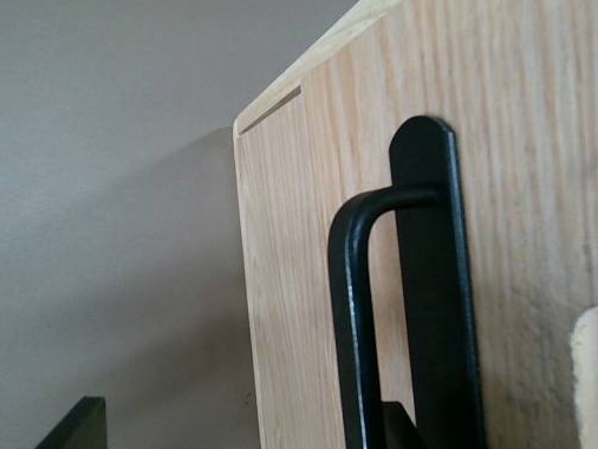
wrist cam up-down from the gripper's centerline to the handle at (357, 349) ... 26 mm up
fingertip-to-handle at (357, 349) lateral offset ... 37 mm to the right
